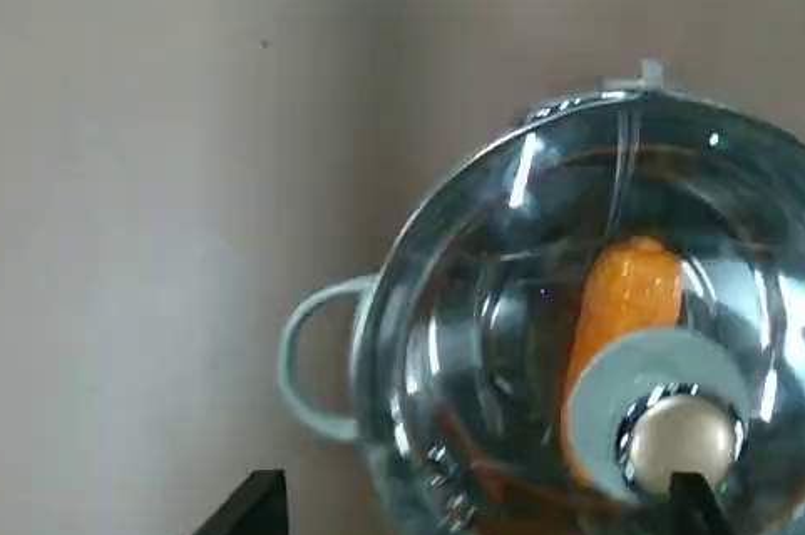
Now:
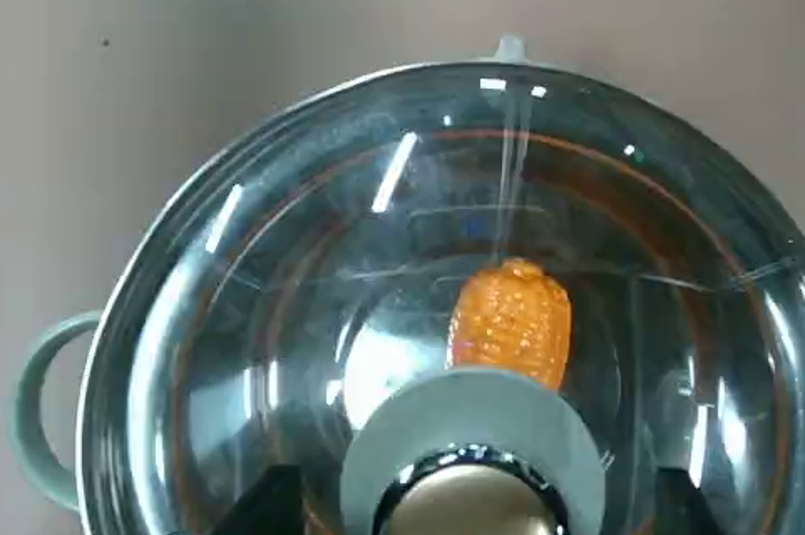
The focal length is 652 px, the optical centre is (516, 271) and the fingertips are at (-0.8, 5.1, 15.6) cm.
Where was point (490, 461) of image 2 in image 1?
[691, 392]
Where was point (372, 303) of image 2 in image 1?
[506, 277]
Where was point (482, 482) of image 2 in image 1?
[690, 405]
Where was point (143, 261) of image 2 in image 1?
[387, 271]
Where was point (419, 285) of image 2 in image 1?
[545, 259]
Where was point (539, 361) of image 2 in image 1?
[665, 319]
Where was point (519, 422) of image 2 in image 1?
[702, 366]
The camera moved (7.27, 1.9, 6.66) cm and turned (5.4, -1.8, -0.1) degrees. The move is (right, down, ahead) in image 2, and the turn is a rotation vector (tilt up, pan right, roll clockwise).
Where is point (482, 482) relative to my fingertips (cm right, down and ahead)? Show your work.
In image 1: (690, 405)
Lens distortion: small
Corrected for the turn = (690, 405) rotated by (-5.4, 1.8, 0.1) degrees = (716, 472)
Parallax in x = 716 - 482 = 234 px
Pixels from centre = 716 - 516 = 200 px
Depth = (focal length · move right - pixels from centre · move ahead) / parallax = (652 · 7.27 - 200 · 6.66) / 234 = (4740.04 - 1332) / 234 = 3408.04 / 234 = 14.6 cm
Right of the camera = (x - centre x) · depth / focal length = (482 - 516) · 14.6 / 652 = -0.8 cm
Down from the camera = (y - centre y) · depth / focal length = (482 - 271) · 14.6 / 652 = 4.7 cm
From the fingertips = (right, down, depth) - fingertips = (-0.8, 4.7, 14.6) - (-0.8, 5.1, 15.6) = (0.0, -0.4, -1.0) cm
Between the fingers? yes
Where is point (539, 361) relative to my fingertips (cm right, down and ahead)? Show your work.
In image 1: (665, 319)
Lens distortion: small
Corrected for the turn = (665, 319) rotated by (-5.4, 1.8, 0.1) degrees = (688, 382)
Parallax in x = 688 - 539 = 149 px
Pixels from centre = 688 - 516 = 172 px
Depth = (focal length · move right - pixels from centre · move ahead) / parallax = (652 · 7.27 - 172 · 6.66) / 149 = (4740.04 - 1145.52) / 149 = 3594.52 / 149 = 24.1 cm
Right of the camera = (x - centre x) · depth / focal length = (539 - 516) · 24.1 / 652 = 0.9 cm
Down from the camera = (y - centre y) · depth / focal length = (361 - 271) · 24.1 / 652 = 3.3 cm
From the fingertips = (right, down, depth) - fingertips = (0.9, 3.3, 24.1) - (-0.8, 5.1, 15.6) = (1.7, -1.8, 8.5) cm
Between the fingers? no
